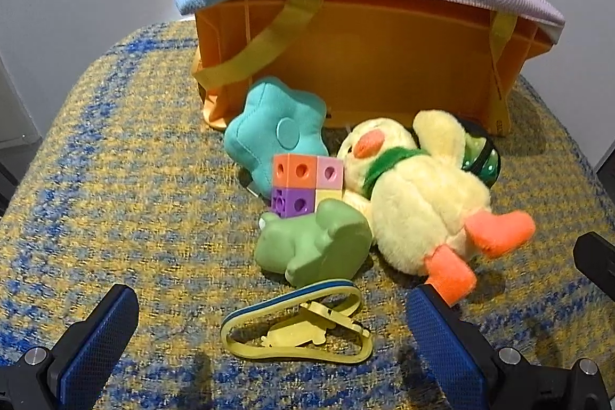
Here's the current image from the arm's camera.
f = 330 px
Question: How long is the green plush toy please? Tell me briefly.
Answer: About 6.1 centimeters.

Question: Tell me if the green plush toy is wider than 8 centimeters. Yes or no?
Answer: No

Question: farther from camera: the green plush toy or the colourful cube block at <289, 201>? Answer in a sentence.
Answer: The colourful cube block is further.

